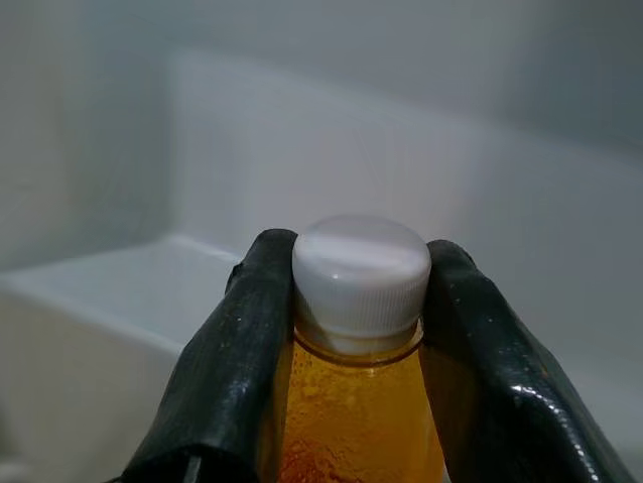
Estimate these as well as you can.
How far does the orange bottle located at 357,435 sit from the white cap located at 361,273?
1.5 inches
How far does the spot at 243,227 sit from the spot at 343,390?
4.7 inches
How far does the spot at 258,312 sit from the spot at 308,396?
1.1 inches
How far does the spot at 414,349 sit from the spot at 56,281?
7.2 inches
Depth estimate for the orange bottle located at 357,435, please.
3.4 inches
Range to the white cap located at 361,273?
2.9 inches
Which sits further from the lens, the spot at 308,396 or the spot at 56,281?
the spot at 56,281
